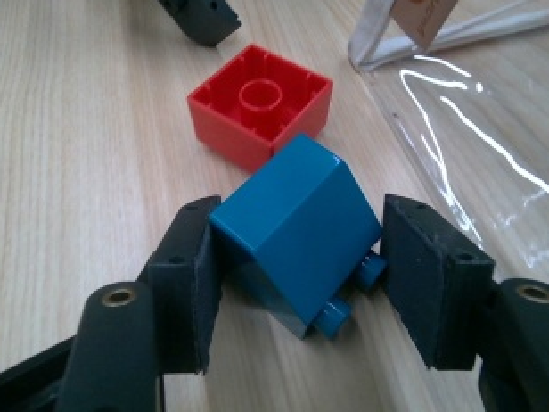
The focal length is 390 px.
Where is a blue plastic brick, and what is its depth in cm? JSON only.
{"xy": [298, 229], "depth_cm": 7.6}
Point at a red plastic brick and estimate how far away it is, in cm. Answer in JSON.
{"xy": [259, 104], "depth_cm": 12.1}
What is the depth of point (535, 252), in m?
0.111
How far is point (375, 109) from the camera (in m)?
0.141
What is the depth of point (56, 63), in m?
0.156
